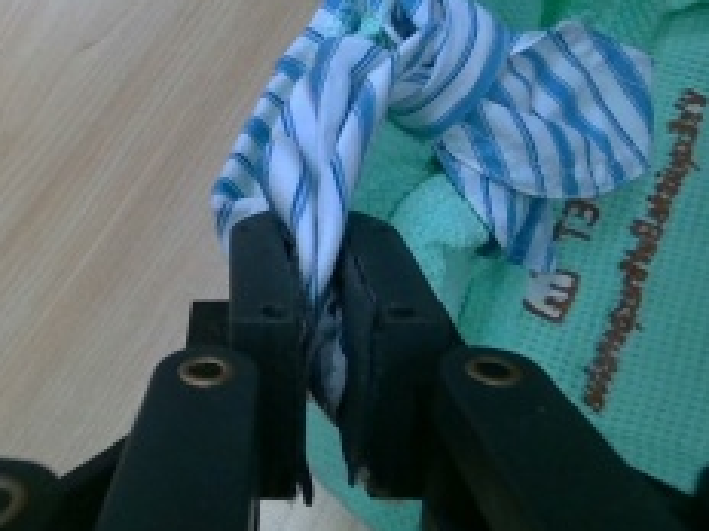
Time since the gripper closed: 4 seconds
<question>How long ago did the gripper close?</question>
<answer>4 seconds ago.</answer>
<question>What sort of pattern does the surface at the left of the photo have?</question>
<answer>A light wood grain.</answer>
<question>From the point near x=411, y=25, how far is the point at x=261, y=212? Reply in plain English.</question>
<answer>distance from the point near x=411, y=25 to the point at x=261, y=212 is roughly 0.035 metres</answer>
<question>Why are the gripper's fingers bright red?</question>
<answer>They aren't red; they're black.</answer>
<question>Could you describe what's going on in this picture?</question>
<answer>A black two-fingered gripper is pinching a twisted piece of striped fabric. The fabric is attached to a green textured cloth item with brown lettering, which lies on a pale wood-grain surface.</answer>
<question>So which is further, the point at x=7, y=288 or the point at x=261, y=212? Reply in plain English.</question>
<answer>Comparing the point at x=7, y=288 with the point at x=261, y=212, the object at greater depth is the point at x=7, y=288.</answer>
<question>Would you say the point at x=291, y=431 is behind the point at x=594, y=242, depth-wise, from the camera's view?</question>
<answer>Nope</answer>
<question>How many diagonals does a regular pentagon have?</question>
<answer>A regular pentagon has five diagonals.</answer>
<question>Range to the point near x=411, y=25? Reply in plain English.</question>
<answer>From the lens, the point near x=411, y=25 is about 0.097 metres away.</answer>
